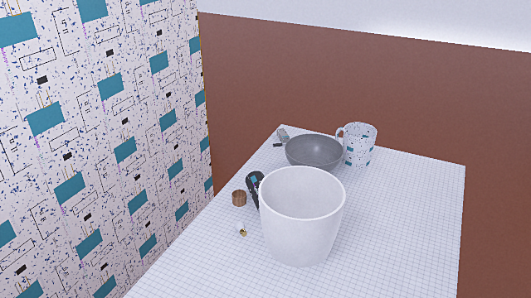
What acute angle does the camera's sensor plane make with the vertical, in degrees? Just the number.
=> 33
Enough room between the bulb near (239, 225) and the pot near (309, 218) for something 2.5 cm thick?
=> Yes.
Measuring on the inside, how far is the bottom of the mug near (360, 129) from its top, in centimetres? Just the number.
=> 10.4
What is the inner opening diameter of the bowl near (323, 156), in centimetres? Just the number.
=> 16.0
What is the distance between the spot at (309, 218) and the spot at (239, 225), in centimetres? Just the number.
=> 22.3
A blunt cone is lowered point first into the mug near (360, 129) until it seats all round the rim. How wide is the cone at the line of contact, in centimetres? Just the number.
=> 9.0
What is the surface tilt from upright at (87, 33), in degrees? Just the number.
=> 0
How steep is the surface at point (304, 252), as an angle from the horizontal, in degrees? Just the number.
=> 82
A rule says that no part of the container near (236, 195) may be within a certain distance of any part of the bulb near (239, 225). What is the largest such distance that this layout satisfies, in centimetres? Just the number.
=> 7.0
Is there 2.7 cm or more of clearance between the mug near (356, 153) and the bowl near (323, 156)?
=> No.
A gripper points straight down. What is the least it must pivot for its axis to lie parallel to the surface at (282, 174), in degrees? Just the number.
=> 2
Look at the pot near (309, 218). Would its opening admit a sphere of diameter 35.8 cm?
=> No.
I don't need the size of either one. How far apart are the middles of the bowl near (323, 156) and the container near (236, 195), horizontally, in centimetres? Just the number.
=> 24.6
